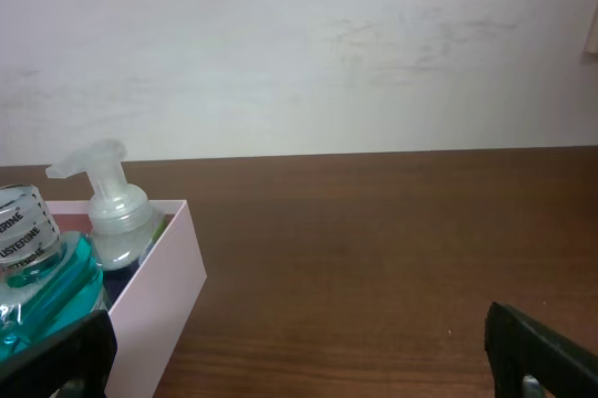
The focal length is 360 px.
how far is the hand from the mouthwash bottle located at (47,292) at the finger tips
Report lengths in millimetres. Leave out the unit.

145

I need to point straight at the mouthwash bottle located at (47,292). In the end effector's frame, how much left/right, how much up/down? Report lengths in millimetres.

119 left, then 45 down

